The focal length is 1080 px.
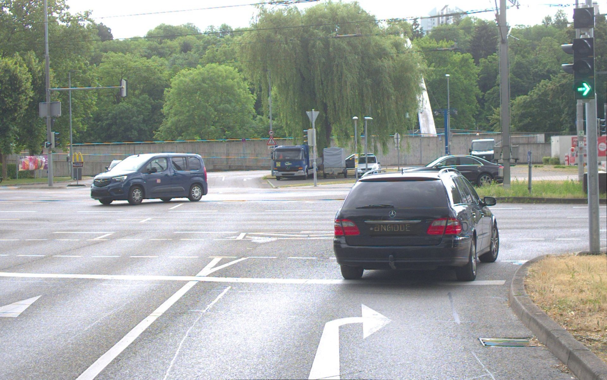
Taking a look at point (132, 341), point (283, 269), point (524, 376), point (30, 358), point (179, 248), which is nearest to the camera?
point (524, 376)

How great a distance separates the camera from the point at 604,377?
7.32 meters

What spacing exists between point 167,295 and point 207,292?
62 cm

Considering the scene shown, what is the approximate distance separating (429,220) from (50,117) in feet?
225

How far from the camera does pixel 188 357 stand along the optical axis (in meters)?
8.97

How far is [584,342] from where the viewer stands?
932 cm

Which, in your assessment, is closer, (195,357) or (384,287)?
(195,357)

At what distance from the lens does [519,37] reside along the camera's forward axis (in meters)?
39.0

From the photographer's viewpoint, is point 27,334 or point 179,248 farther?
point 179,248

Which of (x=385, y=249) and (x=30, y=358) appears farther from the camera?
(x=385, y=249)

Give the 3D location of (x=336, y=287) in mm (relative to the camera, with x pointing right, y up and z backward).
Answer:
(461, -1315, -14215)

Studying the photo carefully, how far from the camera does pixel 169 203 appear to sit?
37.8 meters

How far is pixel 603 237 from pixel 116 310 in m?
13.0

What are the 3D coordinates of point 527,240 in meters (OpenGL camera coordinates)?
(4.51, -1.07, -21.59)

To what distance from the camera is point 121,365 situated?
8.41 metres

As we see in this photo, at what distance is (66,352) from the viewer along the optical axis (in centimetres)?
903

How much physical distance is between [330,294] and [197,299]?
168 cm

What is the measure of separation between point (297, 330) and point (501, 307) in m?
2.75

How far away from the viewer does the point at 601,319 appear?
413 inches

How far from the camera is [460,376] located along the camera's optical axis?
821cm

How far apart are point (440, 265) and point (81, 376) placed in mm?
6250

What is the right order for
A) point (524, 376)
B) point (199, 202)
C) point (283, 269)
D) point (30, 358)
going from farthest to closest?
point (199, 202), point (283, 269), point (30, 358), point (524, 376)

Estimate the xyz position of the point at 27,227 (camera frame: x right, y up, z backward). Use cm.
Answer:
(-704, -105, -2778)
